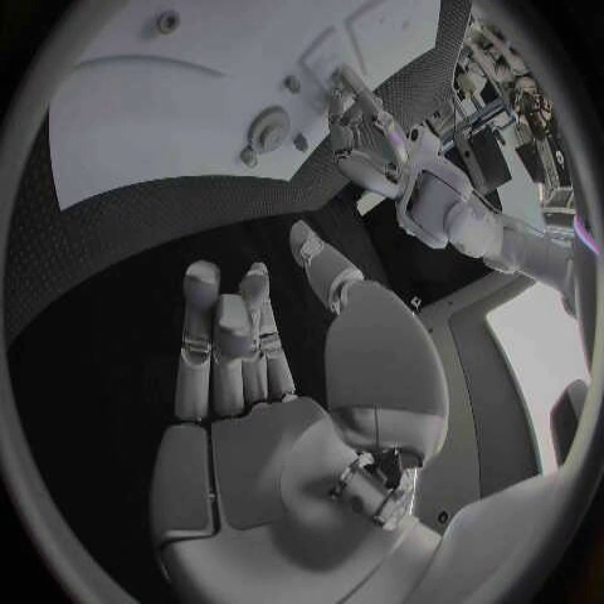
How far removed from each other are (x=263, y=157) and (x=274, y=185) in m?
0.110

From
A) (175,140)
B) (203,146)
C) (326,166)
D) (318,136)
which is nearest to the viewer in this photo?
(175,140)

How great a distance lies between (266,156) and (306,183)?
221 mm

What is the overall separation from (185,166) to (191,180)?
0.092 ft

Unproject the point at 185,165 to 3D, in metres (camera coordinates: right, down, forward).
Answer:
(-0.131, -0.128, 0.149)

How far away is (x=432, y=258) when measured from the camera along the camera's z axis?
86.33 inches

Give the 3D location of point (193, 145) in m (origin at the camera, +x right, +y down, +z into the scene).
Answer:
(-0.114, -0.137, 0.134)

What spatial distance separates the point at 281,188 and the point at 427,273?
291.6 cm

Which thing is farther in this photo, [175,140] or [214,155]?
[214,155]

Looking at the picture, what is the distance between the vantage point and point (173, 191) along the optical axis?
0.167 m

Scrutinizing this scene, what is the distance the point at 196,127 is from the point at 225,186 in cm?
12.1

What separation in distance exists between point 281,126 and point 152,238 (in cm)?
22.9

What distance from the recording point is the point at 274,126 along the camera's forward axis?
17.0 centimetres

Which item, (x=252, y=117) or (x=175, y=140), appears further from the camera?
(x=252, y=117)

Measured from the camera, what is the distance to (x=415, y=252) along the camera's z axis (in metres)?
2.263

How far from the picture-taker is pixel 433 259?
2193 millimetres

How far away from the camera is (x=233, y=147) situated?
0.583 feet

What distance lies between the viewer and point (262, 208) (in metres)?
0.397

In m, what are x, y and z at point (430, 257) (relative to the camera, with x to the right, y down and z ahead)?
(2.149, -0.569, 2.196)

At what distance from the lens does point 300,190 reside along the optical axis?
448 mm

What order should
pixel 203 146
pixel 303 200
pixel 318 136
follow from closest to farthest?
pixel 203 146 < pixel 318 136 < pixel 303 200

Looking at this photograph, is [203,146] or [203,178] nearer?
[203,146]

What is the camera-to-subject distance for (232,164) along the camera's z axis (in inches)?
7.98
